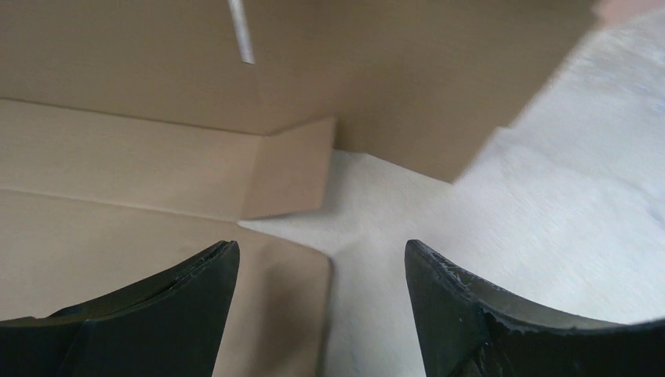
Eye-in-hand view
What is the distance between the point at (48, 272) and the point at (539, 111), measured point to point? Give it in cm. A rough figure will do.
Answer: ~32 centimetres
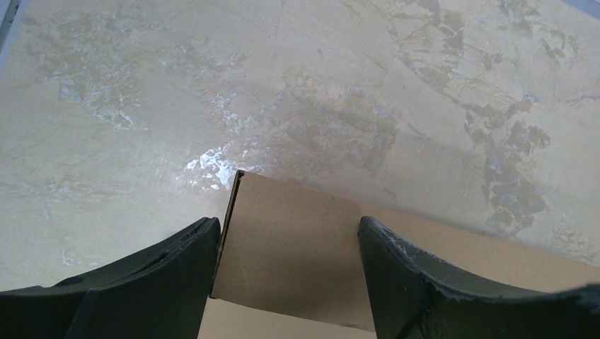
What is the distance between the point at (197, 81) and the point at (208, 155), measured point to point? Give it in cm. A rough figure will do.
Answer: ~8 centimetres
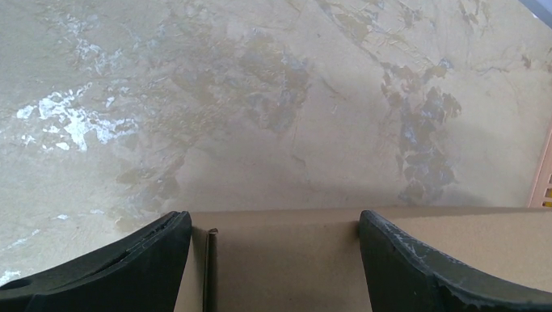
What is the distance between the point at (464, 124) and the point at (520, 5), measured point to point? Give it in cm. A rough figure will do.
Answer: ~20 centimetres
